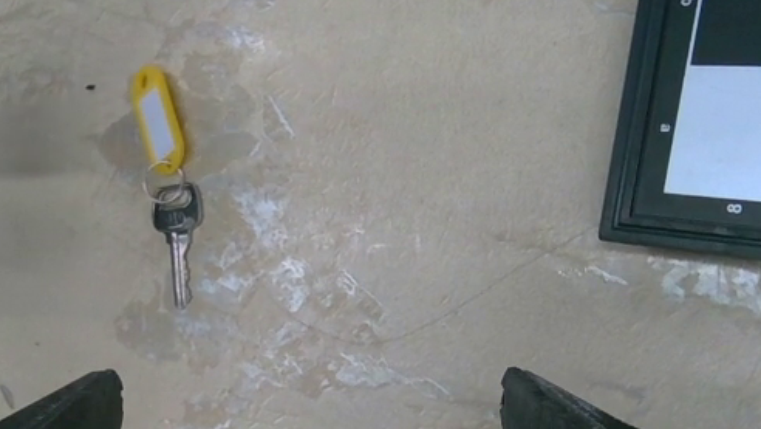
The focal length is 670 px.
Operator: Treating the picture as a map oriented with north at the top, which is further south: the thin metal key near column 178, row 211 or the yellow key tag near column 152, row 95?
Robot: the thin metal key
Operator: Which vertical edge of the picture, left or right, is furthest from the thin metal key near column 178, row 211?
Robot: right
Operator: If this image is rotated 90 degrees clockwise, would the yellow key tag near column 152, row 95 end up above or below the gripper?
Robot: above
